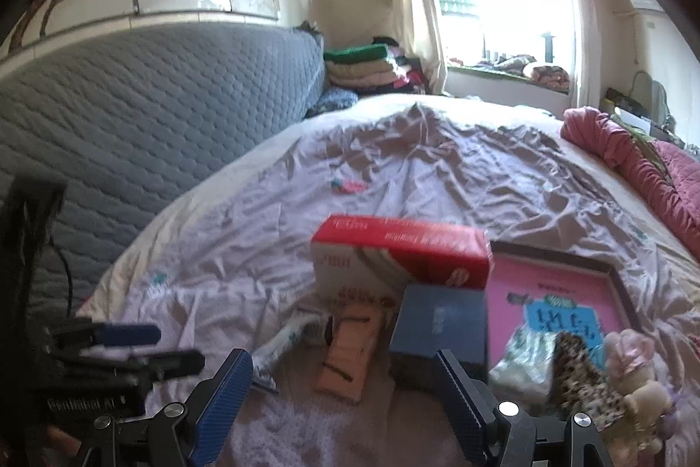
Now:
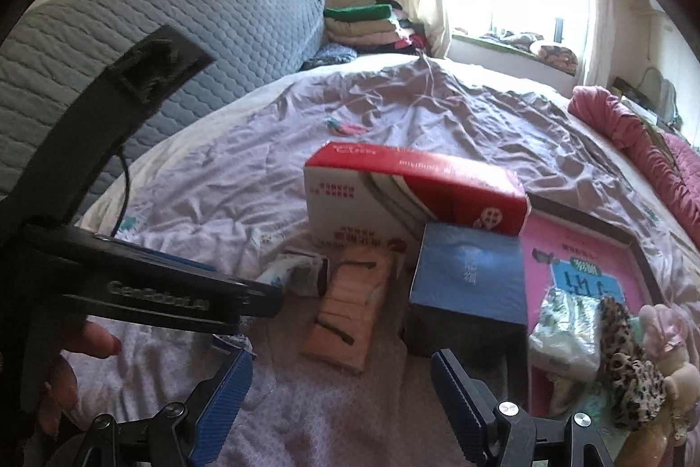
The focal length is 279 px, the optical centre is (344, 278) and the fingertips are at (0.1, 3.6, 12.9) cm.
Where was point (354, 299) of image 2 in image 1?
[353, 347]
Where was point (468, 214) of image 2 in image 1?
[441, 275]
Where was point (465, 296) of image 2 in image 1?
[434, 344]
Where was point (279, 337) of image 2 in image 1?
[296, 377]
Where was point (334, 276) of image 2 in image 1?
[337, 329]
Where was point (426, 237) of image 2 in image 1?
[406, 297]
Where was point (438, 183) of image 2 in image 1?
[415, 253]
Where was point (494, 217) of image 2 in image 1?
[462, 276]
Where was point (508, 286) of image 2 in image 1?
[470, 333]
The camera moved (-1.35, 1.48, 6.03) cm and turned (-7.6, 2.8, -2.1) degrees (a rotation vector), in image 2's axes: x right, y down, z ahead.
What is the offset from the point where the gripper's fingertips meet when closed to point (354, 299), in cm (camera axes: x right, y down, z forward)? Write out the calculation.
In image 1: (353, 347)
Lens distortion: small
With the camera's turn undone = (353, 347) rotated by (7.6, -2.8, 2.1) degrees = (337, 309)
Shift in x = 337 − 354 = -17 px
Pixels from centre = 337 − 344 = -7 px
Depth = (focal length × move right − pixels from centre × move ahead) ÷ shift = (279 × (-1.35) − (-7) × 6.03) ÷ (-17) = (-376.65 − (-42.21)) ÷ (-17) = -334.44 ÷ (-17) = 19.7 cm
Right of the camera = (x − centre x) × depth ÷ focal length = (354 − 344) × 19.7 ÷ 279 = 0.7 cm
Down from the camera = (y − centre y) × depth ÷ focal length = (299 − 278) × 19.7 ÷ 279 = 1.5 cm
Offset = (right, down, depth) − fingertips = (0.7, 1.5, 19.7) − (0.1, 3.6, 12.9) = (0.6, -2.1, 6.8) cm
Is that point where the fingertips would close? no
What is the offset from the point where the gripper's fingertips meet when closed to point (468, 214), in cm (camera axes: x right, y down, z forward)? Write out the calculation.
In image 1: (441, 275)
Lens distortion: too large to triangulate
Depth by eye ≈ 18.4 cm
Right of the camera ≈ 9.0 cm
Down from the camera ≈ -4.6 cm
Offset = (right, down, depth) − fingertips = (9.0, -4.6, 18.4) − (0.1, 3.6, 12.9) = (8.9, -8.2, 5.5) cm
Is that point where the fingertips would close? no
